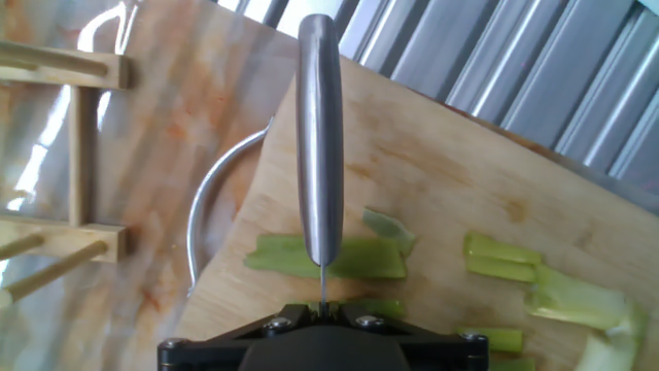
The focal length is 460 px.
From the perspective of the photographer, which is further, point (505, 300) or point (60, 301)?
point (60, 301)

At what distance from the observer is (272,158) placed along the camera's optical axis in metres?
0.29

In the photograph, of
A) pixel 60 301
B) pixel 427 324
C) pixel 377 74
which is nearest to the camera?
pixel 377 74

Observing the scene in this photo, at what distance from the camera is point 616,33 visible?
0.29m

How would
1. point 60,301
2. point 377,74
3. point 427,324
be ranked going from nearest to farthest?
point 377,74 → point 427,324 → point 60,301

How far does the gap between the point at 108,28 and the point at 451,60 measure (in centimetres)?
21.8

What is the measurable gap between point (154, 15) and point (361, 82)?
0.14 metres

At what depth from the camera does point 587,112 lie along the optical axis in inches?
11.73

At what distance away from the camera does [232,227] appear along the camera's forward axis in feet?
1.02

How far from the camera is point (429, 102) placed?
0.28 m

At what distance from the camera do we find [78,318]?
327 millimetres

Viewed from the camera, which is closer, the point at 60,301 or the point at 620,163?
the point at 620,163

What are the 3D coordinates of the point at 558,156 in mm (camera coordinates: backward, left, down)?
(-300, -145, -16)

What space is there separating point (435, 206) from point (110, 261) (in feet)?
0.70

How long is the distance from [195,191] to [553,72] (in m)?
0.24

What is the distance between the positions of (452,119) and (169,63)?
182 mm

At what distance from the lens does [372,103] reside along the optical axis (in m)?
0.28

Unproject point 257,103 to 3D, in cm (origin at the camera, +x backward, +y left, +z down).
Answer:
(-30.1, 4.8, -5.0)

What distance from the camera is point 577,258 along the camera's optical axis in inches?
11.46

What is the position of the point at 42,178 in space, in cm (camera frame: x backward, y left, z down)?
(-31.3, 19.4, -0.2)

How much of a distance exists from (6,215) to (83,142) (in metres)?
0.07

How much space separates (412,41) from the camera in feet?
0.96

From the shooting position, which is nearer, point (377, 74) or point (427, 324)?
point (377, 74)
